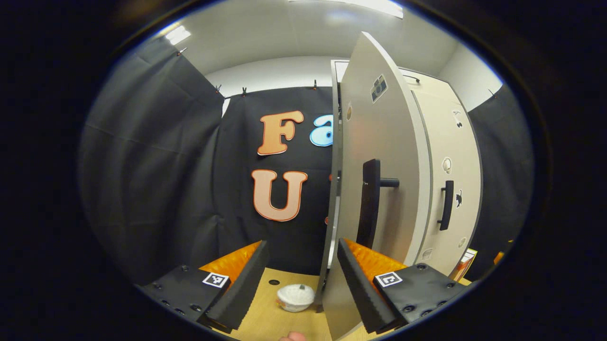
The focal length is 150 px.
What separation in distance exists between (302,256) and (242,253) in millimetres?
849

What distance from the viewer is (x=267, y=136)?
0.886 meters

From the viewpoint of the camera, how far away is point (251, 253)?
0.370 ft

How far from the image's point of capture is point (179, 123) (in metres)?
0.543

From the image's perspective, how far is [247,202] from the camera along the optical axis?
0.869 metres

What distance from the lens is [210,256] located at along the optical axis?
65.1 cm

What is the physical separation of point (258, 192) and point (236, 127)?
20.10 inches

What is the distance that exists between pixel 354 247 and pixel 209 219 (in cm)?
85.9

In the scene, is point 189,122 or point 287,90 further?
point 287,90

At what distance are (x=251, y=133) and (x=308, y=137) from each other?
1.229 feet

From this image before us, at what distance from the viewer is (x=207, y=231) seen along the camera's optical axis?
0.681 meters

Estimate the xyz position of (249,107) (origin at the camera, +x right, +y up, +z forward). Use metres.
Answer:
(-0.386, 0.544, 0.955)

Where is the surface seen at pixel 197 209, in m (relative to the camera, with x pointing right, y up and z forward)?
(-0.568, -0.221, 0.653)

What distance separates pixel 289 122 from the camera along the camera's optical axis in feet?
2.885

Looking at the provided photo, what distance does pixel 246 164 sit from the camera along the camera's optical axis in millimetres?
889

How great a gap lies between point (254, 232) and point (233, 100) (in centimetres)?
110.2

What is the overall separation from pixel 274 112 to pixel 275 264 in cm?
115.7

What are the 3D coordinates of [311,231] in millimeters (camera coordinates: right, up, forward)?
(52, -367, 790)

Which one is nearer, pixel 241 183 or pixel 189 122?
pixel 189 122

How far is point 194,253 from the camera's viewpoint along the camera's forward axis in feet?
1.865
